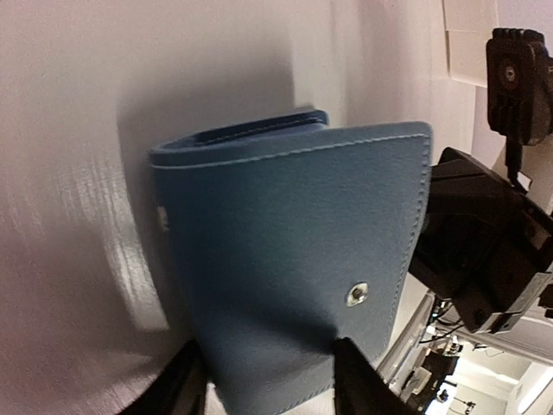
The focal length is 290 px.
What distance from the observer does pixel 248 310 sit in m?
0.072

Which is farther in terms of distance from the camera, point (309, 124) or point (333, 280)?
point (309, 124)

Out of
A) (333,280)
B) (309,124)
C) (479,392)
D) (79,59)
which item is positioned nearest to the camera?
(79,59)

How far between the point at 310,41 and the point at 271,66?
2.5 centimetres

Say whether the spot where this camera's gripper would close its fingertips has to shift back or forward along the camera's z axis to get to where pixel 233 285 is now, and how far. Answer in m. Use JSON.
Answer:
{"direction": "back", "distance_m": 0.025}

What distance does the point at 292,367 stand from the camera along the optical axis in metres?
0.088

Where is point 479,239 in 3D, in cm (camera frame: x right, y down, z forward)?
(10.2, 1.8, 11.6)

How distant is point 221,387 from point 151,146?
7.7 cm

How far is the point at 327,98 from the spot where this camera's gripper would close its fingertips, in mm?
102

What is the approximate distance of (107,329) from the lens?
6.8 cm

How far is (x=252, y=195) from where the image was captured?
6.1cm

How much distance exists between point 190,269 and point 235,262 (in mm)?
11

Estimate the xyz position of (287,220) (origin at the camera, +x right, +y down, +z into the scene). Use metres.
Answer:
(0.004, 0.004, 0.066)

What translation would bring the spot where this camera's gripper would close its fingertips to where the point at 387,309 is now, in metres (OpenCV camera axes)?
(0.044, -0.014, 0.004)

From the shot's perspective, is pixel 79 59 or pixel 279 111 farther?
pixel 279 111

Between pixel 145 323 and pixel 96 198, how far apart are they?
0.132ft

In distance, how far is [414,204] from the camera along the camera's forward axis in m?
0.084

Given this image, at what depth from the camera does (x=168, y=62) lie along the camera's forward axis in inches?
2.58

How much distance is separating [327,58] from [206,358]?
118 millimetres

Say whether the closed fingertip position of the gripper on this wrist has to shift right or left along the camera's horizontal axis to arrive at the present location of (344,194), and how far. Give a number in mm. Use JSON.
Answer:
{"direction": "right", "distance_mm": 19}

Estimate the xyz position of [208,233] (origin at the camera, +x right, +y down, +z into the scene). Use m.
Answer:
(-0.013, 0.007, 0.062)

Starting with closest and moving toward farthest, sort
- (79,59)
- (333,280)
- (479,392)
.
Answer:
(79,59) < (333,280) < (479,392)

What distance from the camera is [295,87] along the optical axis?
101 millimetres

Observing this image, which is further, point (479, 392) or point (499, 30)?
point (479, 392)

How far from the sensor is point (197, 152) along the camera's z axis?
0.057 m

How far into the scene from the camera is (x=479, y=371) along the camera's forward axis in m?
3.470
